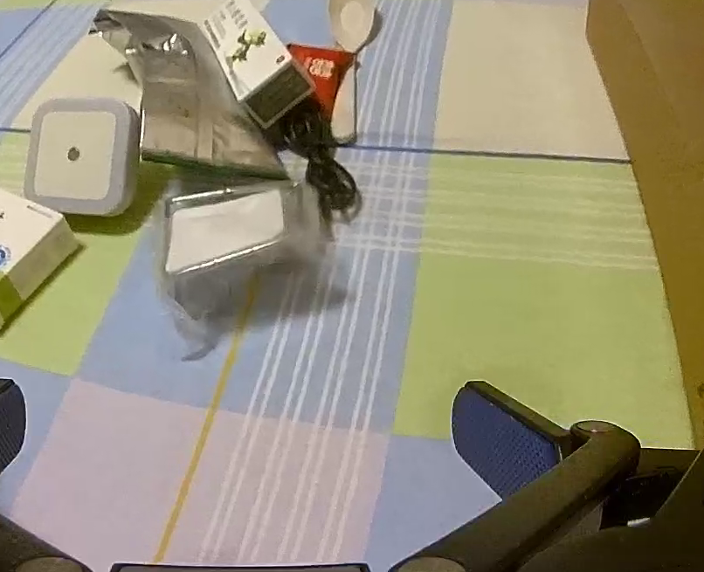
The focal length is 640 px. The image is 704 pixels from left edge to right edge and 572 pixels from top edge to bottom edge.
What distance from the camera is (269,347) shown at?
283 mm

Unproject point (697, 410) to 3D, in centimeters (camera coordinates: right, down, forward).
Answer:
(14.2, 5.2, 23.7)

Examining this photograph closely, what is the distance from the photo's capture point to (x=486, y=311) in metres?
0.29

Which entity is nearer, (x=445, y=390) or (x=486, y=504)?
(x=486, y=504)

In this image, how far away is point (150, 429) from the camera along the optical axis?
10.16 inches

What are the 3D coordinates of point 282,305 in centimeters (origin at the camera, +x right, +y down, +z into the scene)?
(-3.1, 0.9, 29.6)

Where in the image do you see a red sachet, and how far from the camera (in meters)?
(325, 72), 0.376 meters

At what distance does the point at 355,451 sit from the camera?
25.0 cm

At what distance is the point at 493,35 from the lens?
42.1 cm

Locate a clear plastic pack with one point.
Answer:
(233, 242)

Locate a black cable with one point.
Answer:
(329, 168)

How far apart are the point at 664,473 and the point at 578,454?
0.045 ft

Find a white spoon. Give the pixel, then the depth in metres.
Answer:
(355, 15), 0.426 metres

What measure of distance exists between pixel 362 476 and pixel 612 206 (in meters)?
0.19

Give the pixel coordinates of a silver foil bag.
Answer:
[185,98]

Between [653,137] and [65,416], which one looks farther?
[653,137]

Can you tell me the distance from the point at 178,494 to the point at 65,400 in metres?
0.07

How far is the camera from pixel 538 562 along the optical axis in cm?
6.2

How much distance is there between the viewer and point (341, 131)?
36.3cm

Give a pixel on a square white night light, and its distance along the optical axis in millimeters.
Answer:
(80, 156), 318 millimeters

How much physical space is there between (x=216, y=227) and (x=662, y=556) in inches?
9.54

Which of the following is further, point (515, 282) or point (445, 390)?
point (515, 282)

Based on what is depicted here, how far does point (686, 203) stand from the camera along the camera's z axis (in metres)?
0.26
